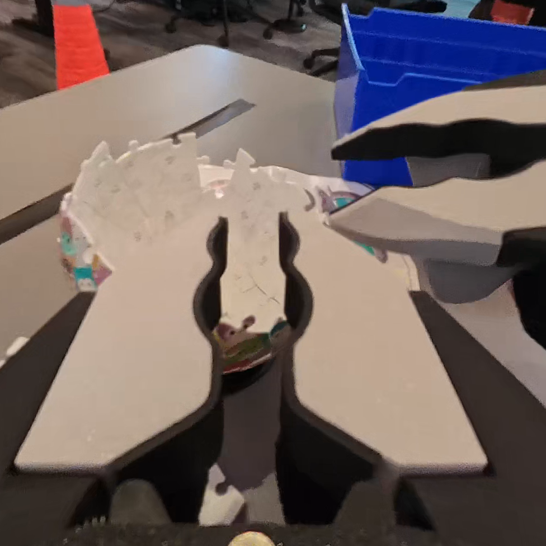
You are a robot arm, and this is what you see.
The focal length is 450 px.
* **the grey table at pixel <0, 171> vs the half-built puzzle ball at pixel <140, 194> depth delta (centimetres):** 13.3
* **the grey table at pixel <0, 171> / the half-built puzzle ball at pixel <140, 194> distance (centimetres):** 20.9
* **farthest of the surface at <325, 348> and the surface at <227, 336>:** surface at <227, 336>
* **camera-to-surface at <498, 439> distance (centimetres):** 6.8
